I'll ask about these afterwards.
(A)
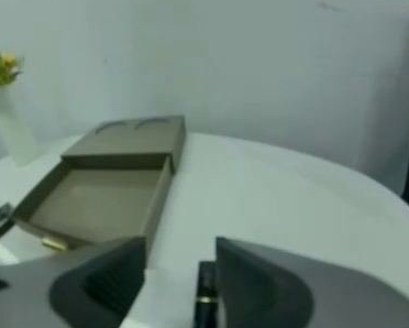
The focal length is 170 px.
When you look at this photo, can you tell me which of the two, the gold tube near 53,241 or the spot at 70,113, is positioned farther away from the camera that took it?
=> The spot at 70,113.
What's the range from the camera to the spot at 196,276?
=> 154 mm.
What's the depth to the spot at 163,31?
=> 318 mm.
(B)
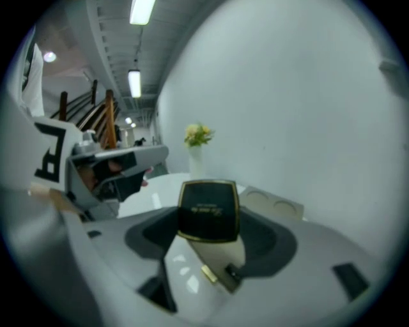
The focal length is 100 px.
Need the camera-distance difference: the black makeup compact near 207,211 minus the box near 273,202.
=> -210 mm.
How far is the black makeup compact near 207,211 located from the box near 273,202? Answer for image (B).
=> 338 mm.
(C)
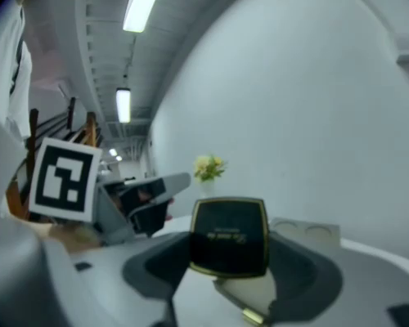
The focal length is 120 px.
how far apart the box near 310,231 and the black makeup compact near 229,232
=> 386 mm.
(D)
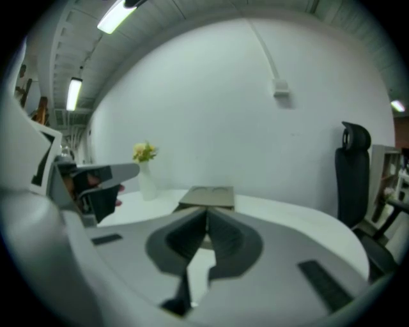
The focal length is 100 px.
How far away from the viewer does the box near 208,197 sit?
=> 439 mm.
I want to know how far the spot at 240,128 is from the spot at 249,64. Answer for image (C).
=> 325 mm.
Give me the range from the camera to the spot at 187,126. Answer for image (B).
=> 1021 mm.
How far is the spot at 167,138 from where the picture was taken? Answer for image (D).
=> 658 mm.
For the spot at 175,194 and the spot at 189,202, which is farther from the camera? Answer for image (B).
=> The spot at 175,194.
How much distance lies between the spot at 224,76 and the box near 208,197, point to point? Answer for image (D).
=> 685 mm.
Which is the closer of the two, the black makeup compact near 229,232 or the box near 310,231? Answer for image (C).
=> The black makeup compact.
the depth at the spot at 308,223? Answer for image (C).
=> 300 mm.
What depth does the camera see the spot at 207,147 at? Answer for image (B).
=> 754 mm.
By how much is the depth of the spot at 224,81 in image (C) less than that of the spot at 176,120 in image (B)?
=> 614 mm.
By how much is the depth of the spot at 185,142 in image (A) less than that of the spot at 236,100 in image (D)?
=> 76 mm.
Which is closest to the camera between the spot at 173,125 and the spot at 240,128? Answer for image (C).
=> The spot at 240,128.
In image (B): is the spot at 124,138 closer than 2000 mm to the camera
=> No.
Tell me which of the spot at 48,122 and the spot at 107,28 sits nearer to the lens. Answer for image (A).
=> The spot at 107,28.
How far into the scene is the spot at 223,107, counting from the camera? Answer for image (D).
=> 496 mm.
